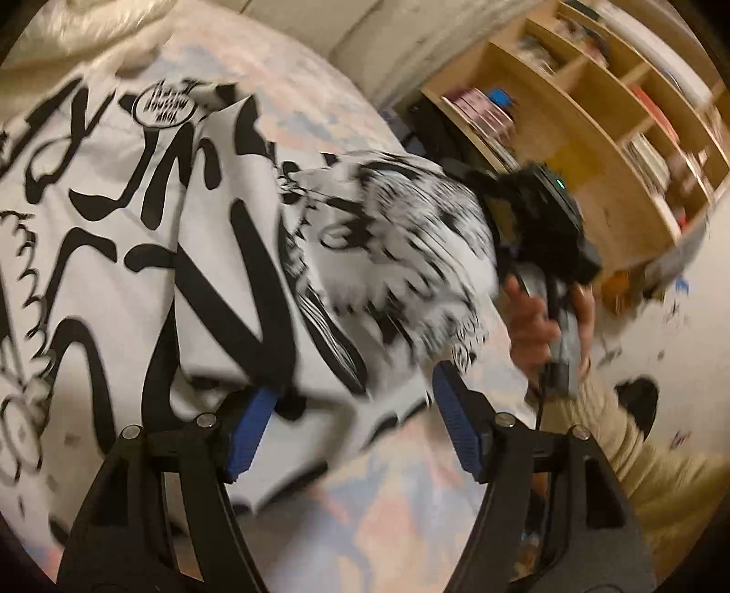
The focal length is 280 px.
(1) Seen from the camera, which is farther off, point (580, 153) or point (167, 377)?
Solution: point (580, 153)
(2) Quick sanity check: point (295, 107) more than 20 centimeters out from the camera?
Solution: yes
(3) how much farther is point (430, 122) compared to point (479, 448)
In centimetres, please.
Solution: 117.7 centimeters
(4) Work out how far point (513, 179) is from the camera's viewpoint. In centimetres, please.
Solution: 21.0 centimeters
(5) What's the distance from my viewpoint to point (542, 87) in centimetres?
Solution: 100.1 centimeters
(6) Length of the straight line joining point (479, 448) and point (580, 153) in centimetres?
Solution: 160.2 centimeters
